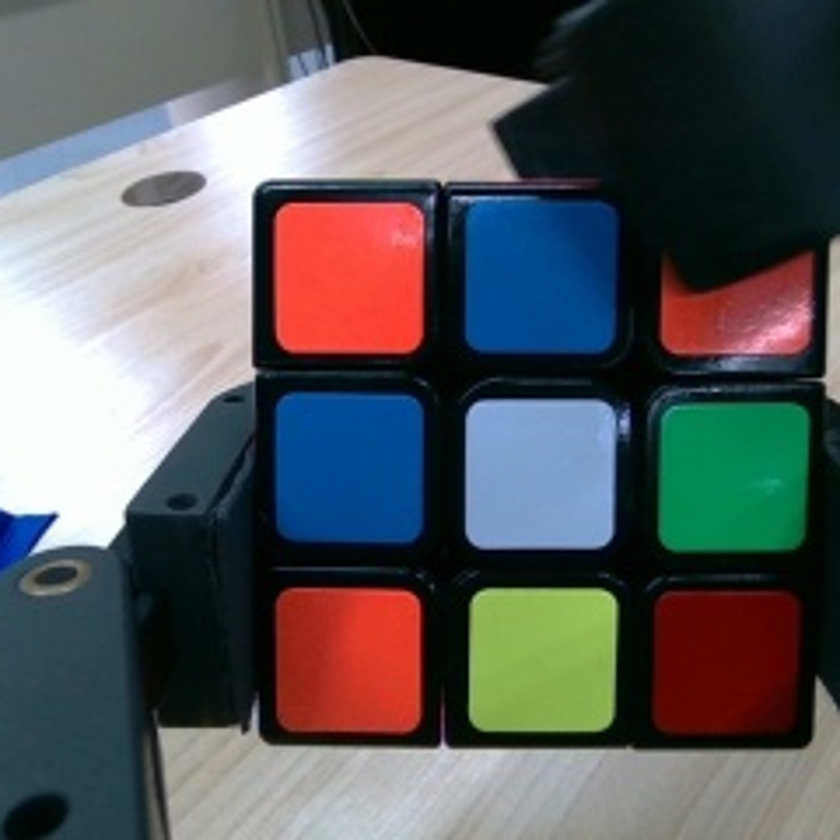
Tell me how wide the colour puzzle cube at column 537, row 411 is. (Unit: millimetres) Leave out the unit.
57

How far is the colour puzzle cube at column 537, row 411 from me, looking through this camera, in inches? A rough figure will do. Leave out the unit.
3

